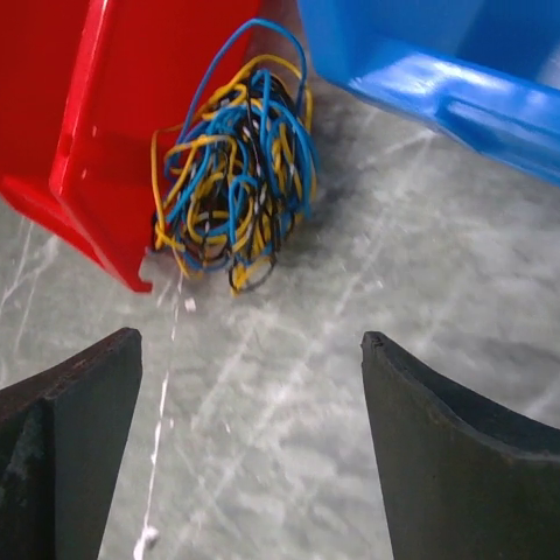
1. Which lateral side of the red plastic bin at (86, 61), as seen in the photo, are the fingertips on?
Right.
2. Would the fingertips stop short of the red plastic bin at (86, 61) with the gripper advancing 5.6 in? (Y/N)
N.
